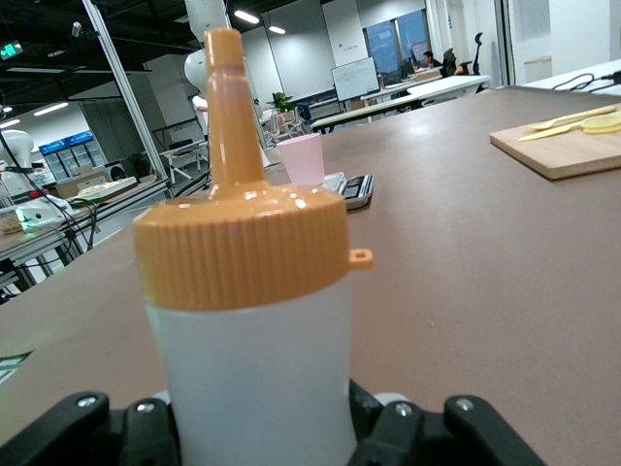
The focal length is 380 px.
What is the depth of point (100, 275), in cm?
64.4
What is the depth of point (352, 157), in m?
1.037
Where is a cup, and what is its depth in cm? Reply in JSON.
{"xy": [303, 155], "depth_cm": 62.2}
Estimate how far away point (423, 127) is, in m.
1.191
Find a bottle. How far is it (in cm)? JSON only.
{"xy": [245, 264], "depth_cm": 7.9}
